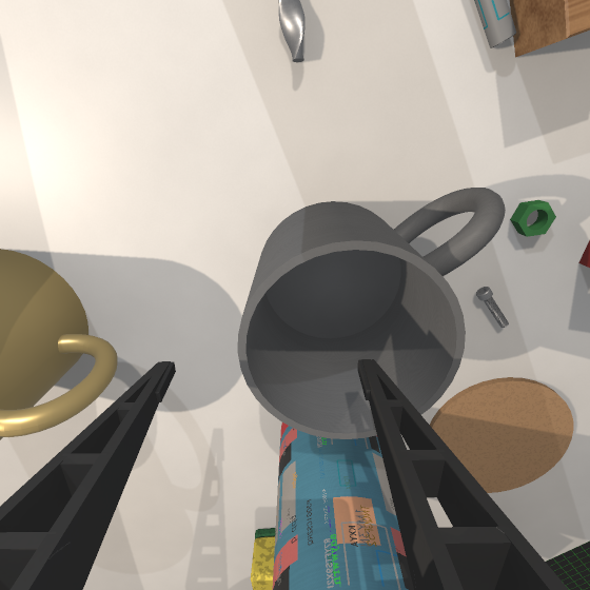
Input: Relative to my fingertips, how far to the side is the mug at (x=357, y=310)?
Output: Right by 4.6 cm
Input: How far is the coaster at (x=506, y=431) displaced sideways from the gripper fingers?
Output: Right by 14.8 cm
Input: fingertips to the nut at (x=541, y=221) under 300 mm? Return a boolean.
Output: True
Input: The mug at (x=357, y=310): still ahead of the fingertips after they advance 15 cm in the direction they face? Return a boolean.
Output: False
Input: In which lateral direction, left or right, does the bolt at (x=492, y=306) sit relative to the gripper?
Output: Right
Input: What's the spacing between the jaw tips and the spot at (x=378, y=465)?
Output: 9.8 cm
